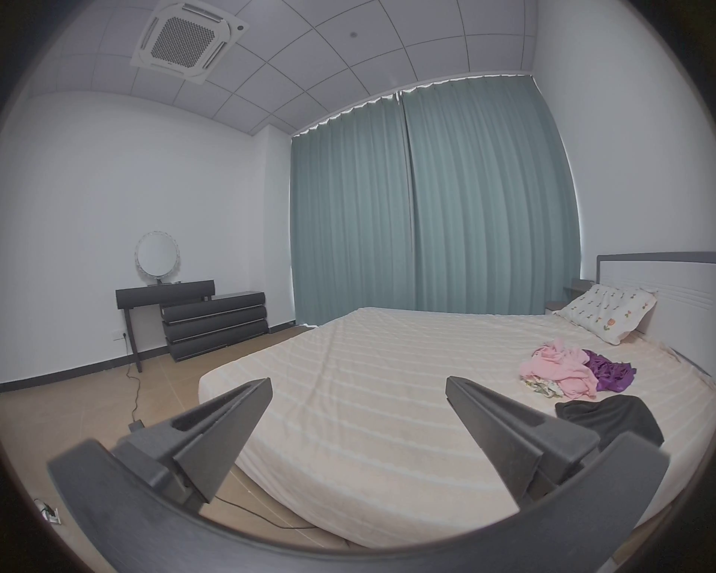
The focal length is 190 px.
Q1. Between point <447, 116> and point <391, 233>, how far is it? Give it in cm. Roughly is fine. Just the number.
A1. 144

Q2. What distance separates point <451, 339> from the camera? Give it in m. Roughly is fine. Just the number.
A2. 0.91

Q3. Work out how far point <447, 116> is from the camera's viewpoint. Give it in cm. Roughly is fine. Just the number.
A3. 150

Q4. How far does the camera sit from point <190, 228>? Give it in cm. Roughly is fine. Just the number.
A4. 174

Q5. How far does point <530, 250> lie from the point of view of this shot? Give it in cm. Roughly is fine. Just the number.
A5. 135

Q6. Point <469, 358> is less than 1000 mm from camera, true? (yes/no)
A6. yes

